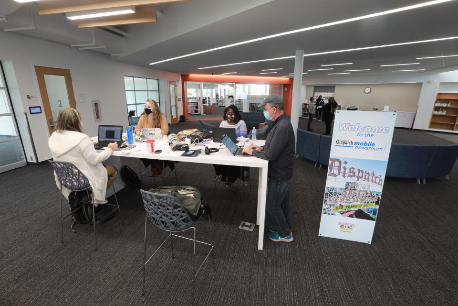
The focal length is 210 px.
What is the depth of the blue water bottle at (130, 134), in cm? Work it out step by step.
Edge pixels: (129, 125), (130, 144)
Physical size parallel to the image plane ~ 28.2 cm
Size in the image = sqrt((130 - 129)**2 + (144 - 125)**2) = 19 px
Depth = focal length * physical size / size in the image = 210 * 28.2 / 19 = 311.7 cm
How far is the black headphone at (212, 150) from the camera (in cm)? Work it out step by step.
Edge pixels: (204, 148), (218, 151)
Physical size parallel to the image plane ~ 18.1 cm
Size in the image = sqrt((218 - 204)**2 + (151 - 148)**2) = 14 px
Depth = focal length * physical size / size in the image = 210 * 18.1 / 14 = 271.5 cm
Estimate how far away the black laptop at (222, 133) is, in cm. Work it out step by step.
Edge pixels: (212, 134), (235, 135)
Physical size parallel to the image plane ~ 35.9 cm
Size in the image = sqrt((235 - 212)**2 + (135 - 134)**2) = 23 px
Depth = focal length * physical size / size in the image = 210 * 35.9 / 23 = 327.8 cm
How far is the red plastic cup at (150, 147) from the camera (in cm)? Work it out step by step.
Edge pixels: (149, 139), (149, 152)
Physical size parallel to the image plane ~ 17.9 cm
Size in the image = 152 - 139 = 13 px
Depth = focal length * physical size / size in the image = 210 * 17.9 / 13 = 289.2 cm
